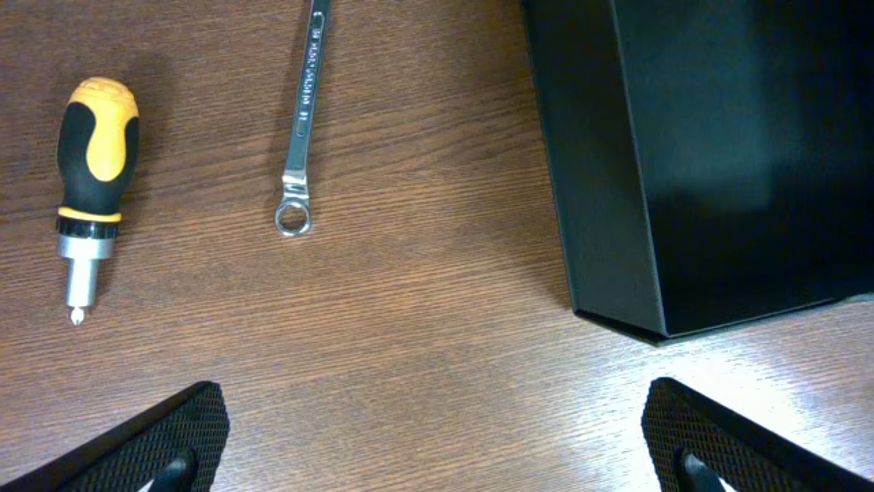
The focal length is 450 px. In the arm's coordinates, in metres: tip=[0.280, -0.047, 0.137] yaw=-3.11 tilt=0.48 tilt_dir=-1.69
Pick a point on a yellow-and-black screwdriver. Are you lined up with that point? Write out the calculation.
Yellow-and-black screwdriver: pixel (99, 141)
Going straight down, the gripper lands at: (413, 314)
Offset right in the image ≈ -0.145 m
Offset up in the image ≈ 0.083 m
Image right, in the arm's axes = (cos(yaw), sin(yaw)) = (cos(-3.11), sin(-3.11)) = (-1.000, -0.032)
Image up, in the arm's axes = (-sin(yaw), cos(yaw)) = (0.032, -1.000)
Move = offset right * image right + offset up * image up = -0.145 * (-1.000, -0.032) + 0.083 * (0.032, -1.000) = (0.148, -0.078) m
New position = tip + move = (0.280, -0.047) + (0.148, -0.078) = (0.428, -0.125) m
Length of the move = sqrt(0.148^2 + (-0.078)^2) = 0.167 m
Lined up (within 0.02 m)? 0.167 >= 0.02, so no
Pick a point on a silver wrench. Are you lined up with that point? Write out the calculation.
Silver wrench: pixel (295, 190)
Going straight down, the gripper lands at: (413, 314)
Offset right in the image ≈ -0.062 m
Offset up in the image ≈ 0.065 m
Image right, in the arm's axes = (cos(yaw), sin(yaw)) = (cos(-3.11), sin(-3.11)) = (-1.000, -0.032)
Image up, in the arm's axes = (-sin(yaw), cos(yaw)) = (0.032, -1.000)
Move = offset right * image right + offset up * image up = -0.062 * (-1.000, -0.032) + 0.065 * (0.032, -1.000) = (0.064, -0.063) m
New position = tip + move = (0.280, -0.047) + (0.064, -0.063) = (0.344, -0.110) m
Length of the move = sqrt(0.064^2 + (-0.063)^2) = 0.090 m
Lined up (within 0.02 m)? 0.090 >= 0.02, so no
